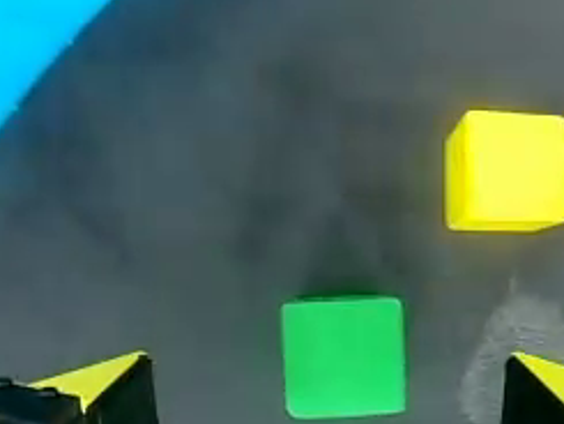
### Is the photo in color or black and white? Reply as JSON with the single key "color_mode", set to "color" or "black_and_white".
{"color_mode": "color"}

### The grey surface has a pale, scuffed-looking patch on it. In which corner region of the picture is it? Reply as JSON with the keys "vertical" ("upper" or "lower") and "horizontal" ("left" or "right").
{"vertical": "lower", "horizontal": "right"}

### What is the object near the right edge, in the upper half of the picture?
a yellow cube

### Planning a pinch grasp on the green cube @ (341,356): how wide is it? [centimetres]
2.9 cm.

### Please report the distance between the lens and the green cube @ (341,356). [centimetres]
11.3 cm.

